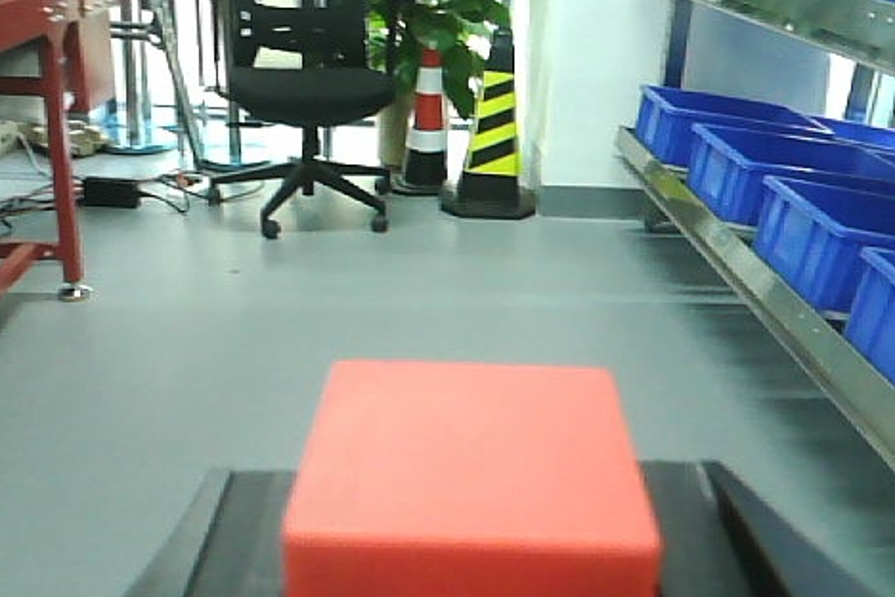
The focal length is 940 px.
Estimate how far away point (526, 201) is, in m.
3.302
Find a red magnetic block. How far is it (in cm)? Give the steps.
Position in the image: (473, 542)
Edge pixels: (285, 561), (658, 561)
Size in the image = 658 - 285 = 373 px
Real size ≈ 3.2 cm
Depth = focal length × real size / size in the image = 940 × 3.2 / 373 = 8.1 cm
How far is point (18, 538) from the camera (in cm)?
161.3
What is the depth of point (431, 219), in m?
3.186
